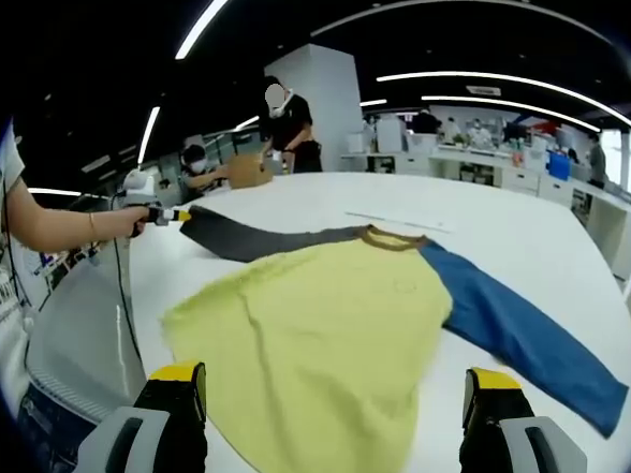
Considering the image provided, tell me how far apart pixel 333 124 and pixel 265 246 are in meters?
2.97

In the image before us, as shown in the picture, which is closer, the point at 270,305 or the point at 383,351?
the point at 383,351

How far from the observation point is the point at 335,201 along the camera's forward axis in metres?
0.73

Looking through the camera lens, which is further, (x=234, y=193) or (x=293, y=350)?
(x=234, y=193)

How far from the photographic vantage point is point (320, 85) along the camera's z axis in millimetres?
2702

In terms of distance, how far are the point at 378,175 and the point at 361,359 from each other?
3.329 feet

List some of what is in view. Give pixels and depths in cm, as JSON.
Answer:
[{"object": "white table", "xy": [512, 245], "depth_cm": 33.5}]

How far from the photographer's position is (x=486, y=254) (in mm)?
324

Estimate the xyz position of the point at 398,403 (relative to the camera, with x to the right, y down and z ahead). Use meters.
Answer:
(0.067, 0.136, 0.140)

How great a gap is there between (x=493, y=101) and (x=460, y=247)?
5906 millimetres

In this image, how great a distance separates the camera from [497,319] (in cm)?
18.1

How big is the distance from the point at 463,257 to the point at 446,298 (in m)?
0.12

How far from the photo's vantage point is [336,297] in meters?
0.28

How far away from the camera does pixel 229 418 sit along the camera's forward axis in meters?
0.15

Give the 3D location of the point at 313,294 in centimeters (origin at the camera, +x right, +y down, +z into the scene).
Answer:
(-0.2, 7.7, 29.4)

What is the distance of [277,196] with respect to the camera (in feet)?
3.15

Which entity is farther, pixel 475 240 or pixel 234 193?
pixel 234 193

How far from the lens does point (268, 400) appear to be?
16.7 centimetres
